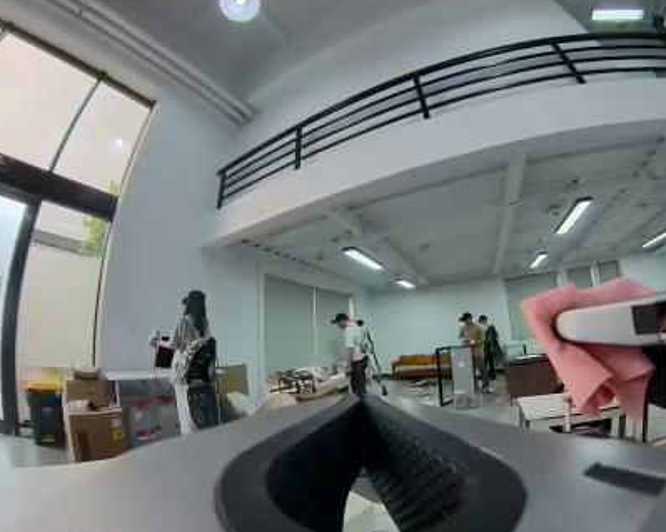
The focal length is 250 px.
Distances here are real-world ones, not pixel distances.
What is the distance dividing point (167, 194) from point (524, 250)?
661.0 centimetres

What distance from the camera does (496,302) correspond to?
16.952 feet

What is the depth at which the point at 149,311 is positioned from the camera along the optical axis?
106.74 inches

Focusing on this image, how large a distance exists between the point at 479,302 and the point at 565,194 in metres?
3.533

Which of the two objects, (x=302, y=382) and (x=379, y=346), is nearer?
(x=302, y=382)

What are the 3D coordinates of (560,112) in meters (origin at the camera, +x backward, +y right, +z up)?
(-1.357, 1.740, 1.241)

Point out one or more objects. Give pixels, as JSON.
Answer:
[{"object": "pink cloth", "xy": [598, 357]}]

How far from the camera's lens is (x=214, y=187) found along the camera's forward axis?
12.414 ft

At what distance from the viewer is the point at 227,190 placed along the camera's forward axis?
12.431 ft

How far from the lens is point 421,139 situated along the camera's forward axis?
1957 millimetres

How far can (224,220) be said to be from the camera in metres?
3.220

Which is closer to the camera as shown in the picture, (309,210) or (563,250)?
(309,210)

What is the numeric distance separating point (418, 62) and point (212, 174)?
3.317 meters

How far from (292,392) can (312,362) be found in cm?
114.5

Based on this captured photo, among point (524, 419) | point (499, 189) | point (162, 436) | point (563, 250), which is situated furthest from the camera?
point (563, 250)

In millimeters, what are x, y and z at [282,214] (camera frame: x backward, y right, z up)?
(-2674, -538, 553)

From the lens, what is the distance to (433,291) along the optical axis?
5.979 m

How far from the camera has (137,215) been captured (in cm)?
277.3
